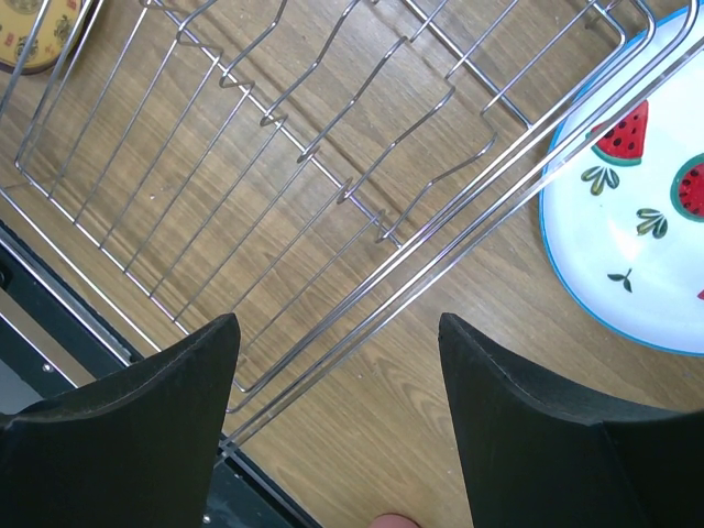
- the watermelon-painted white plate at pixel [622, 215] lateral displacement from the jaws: 0.175 metres to the right
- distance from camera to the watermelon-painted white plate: 0.269 metres
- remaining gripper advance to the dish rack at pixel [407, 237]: 0.140 metres
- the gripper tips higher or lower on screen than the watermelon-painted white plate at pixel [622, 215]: lower
